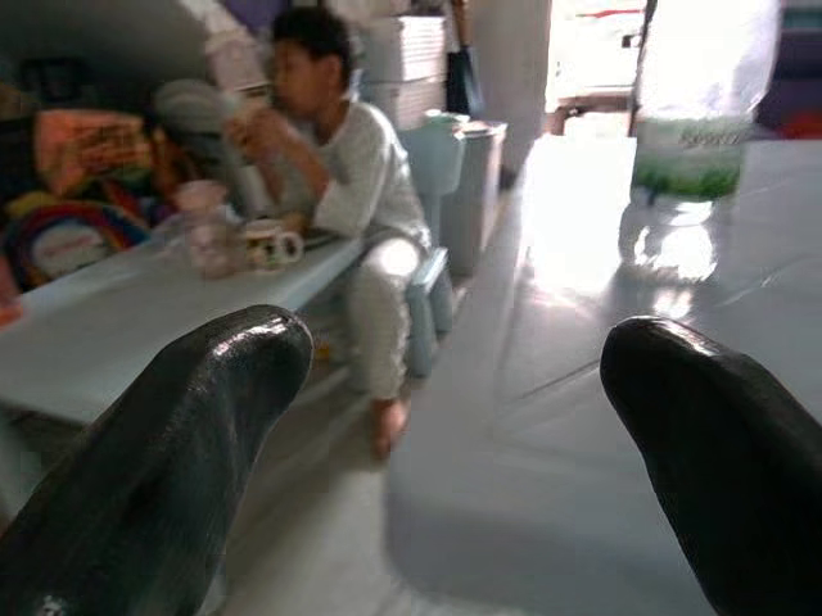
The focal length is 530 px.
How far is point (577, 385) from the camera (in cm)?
21.7
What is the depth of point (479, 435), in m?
0.193
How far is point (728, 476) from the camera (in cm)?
6.9
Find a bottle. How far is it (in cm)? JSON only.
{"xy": [709, 57], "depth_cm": 28.1}
